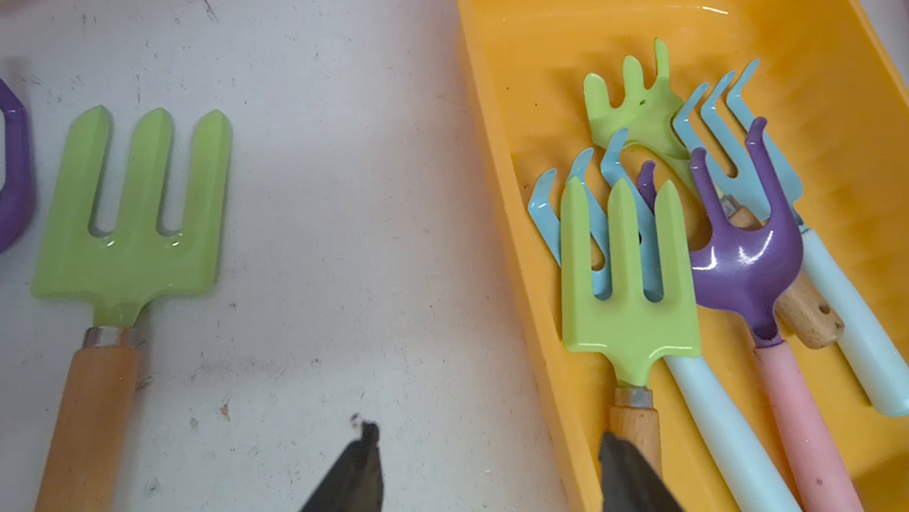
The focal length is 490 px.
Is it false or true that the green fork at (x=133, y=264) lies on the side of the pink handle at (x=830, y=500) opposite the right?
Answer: true
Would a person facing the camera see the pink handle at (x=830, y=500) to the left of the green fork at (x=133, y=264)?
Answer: yes
